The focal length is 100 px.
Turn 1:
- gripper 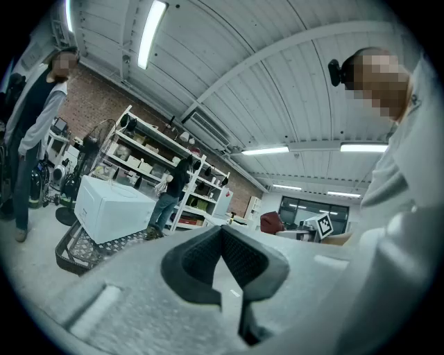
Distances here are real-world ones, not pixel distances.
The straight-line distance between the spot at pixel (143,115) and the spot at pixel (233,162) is 3.04 metres.
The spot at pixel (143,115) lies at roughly 2.03 metres from the camera.
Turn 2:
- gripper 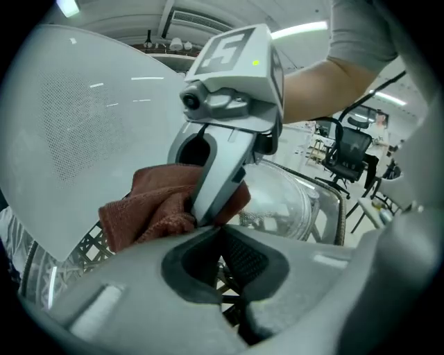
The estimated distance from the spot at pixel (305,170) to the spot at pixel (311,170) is 0.20 metres.
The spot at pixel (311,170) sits 1.79 metres from the camera.
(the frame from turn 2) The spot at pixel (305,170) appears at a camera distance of 1.75 metres.
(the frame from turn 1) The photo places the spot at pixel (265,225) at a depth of 0.27 metres.
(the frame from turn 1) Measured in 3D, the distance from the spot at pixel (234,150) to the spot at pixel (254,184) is 2.60 metres.
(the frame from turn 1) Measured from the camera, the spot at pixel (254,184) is 5.34 metres away.
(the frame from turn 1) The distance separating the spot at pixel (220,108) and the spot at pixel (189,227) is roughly 2.92 metres.
